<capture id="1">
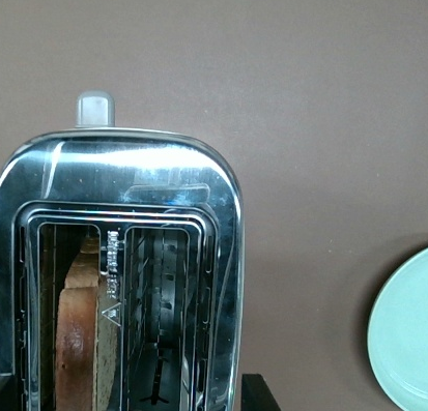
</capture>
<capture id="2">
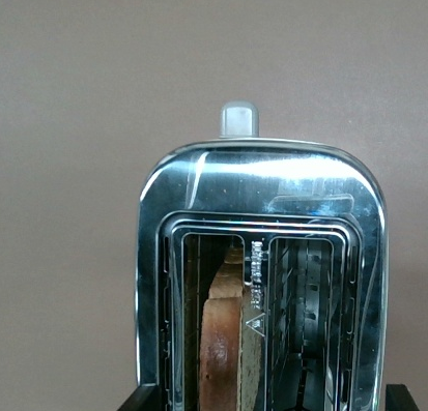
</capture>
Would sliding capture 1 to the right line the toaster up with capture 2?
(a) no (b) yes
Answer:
b
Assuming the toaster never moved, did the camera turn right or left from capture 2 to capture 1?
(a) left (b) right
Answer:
b
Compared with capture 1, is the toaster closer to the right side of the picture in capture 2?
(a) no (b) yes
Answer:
b
